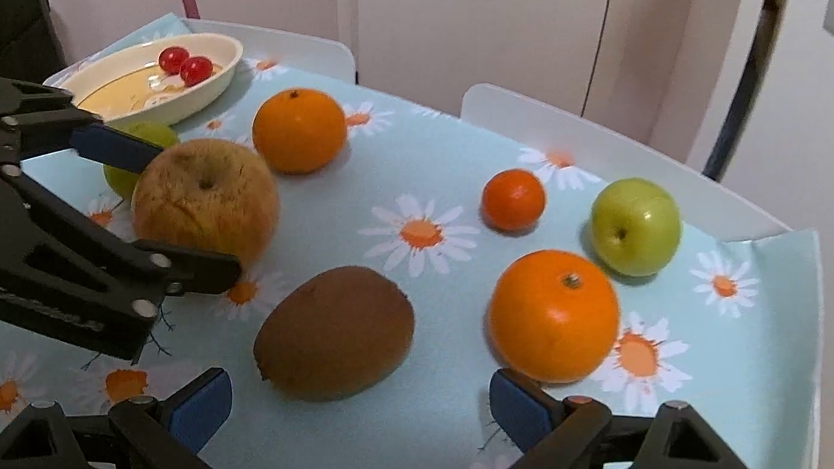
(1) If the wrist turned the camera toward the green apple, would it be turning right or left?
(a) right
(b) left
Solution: (a) right
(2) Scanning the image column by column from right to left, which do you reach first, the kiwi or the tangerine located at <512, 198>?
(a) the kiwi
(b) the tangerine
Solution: (b) the tangerine
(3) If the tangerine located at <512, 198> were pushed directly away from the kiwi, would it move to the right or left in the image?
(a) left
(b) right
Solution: (b) right
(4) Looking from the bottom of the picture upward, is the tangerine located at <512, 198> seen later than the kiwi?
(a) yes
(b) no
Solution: (a) yes
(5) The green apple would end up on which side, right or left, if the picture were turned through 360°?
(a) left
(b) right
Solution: (b) right
